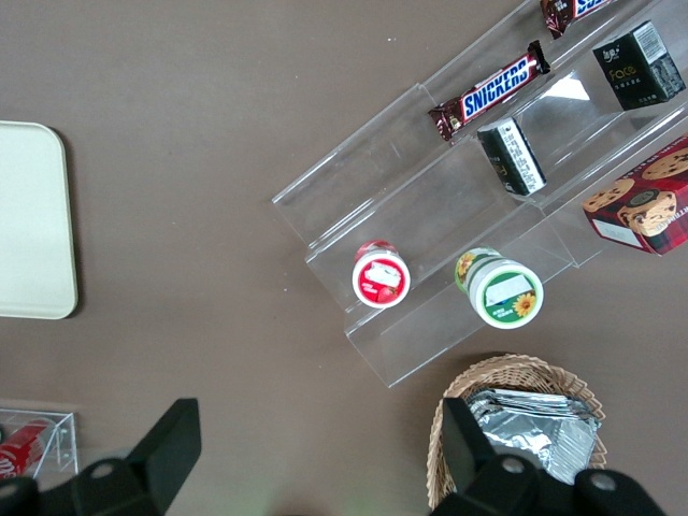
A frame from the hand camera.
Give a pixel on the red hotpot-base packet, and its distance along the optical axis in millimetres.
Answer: Not visible
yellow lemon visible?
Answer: Nope
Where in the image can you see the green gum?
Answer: (504,291)
